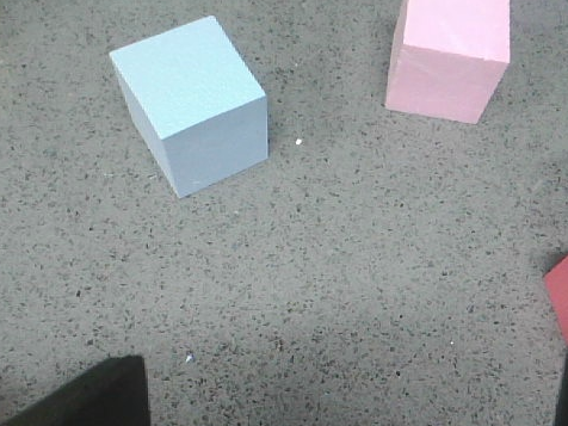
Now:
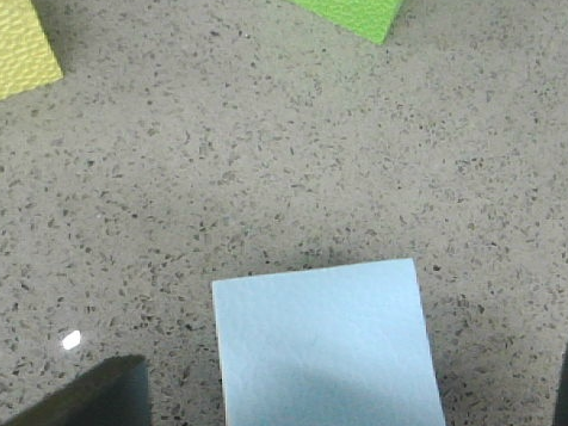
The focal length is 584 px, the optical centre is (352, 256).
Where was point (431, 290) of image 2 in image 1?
[258, 69]
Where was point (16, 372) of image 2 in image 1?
[27, 177]
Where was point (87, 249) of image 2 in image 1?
[41, 108]
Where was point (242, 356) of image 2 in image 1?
[137, 77]
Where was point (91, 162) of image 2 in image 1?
[23, 64]
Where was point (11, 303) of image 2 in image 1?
[9, 146]
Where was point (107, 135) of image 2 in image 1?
[27, 48]
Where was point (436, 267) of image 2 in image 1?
[256, 57]
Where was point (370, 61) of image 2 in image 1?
out of view
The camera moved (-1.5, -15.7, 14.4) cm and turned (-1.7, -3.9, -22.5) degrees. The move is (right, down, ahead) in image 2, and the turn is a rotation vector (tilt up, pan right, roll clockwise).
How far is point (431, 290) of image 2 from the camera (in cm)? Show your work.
In image 1: (258, 69)
Lens distortion: small
With the camera's turn undone = (258, 69) rotated by (1.7, 3.9, 22.5) degrees = (379, 37)
Parallax in y = 37 - 290 = -253 px
Pixels from centre = 37 - 256 = -219 px
Depth = (focal length * move down - pixels from centre * move ahead) / parallax = (584 * (-15.7) - (-219) * 14.4) / (-253) = (-9168.8 - (-3153.6)) / (-253) = -6015.2 / (-253) = 23.8 cm
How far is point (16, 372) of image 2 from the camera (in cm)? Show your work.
In image 1: (27, 177)
Lens distortion: small
With the camera's turn undone = (27, 177) rotated by (1.7, 3.9, 22.5) degrees = (130, 54)
Parallax in y = 54 - 372 = -318 px
Pixels from centre = 54 - 256 = -202 px
Depth = (focal length * move down - pixels from centre * move ahead) / parallax = (584 * (-15.7) - (-202) * 14.4) / (-318) = (-9168.8 - (-2908.8)) / (-318) = -6260 / (-318) = 19.7 cm
